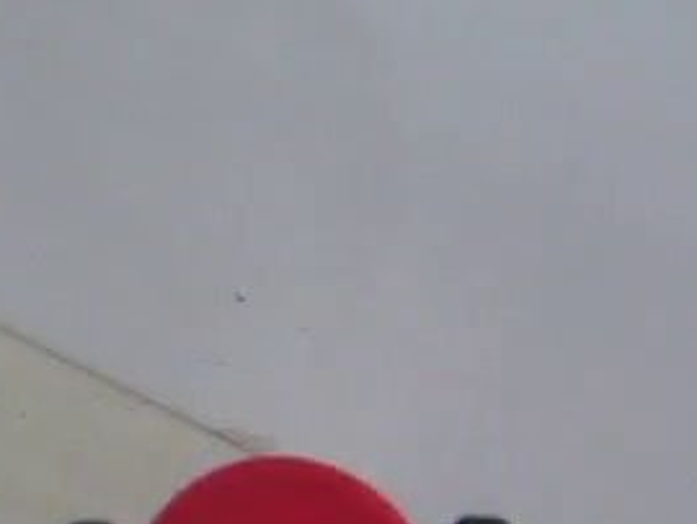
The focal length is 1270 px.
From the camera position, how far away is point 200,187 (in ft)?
1.199

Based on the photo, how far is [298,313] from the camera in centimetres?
38.2

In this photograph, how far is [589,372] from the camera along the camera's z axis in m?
0.342

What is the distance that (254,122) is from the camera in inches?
13.41

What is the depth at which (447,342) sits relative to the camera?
14.18 inches

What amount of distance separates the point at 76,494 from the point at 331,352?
9.6cm

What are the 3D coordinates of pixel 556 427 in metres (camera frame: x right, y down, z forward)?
(0.058, 0.047, 0.361)

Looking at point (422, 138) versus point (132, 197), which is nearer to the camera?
point (422, 138)

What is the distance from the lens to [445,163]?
32.1cm

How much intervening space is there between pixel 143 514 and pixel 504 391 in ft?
0.412

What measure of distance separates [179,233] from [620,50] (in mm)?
156

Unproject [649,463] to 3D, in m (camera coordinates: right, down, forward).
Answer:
(0.082, 0.055, 0.354)

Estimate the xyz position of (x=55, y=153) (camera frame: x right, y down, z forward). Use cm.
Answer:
(-8.9, -3.3, 38.4)

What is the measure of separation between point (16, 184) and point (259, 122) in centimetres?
10.3

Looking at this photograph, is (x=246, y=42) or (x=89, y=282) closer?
(x=246, y=42)

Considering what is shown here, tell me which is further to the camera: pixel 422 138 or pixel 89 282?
pixel 89 282

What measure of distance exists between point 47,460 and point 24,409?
0.078 feet

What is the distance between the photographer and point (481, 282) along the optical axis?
0.340 meters

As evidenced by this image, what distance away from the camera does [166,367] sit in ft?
1.398

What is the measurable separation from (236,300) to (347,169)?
0.073 metres

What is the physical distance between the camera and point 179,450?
42.4cm
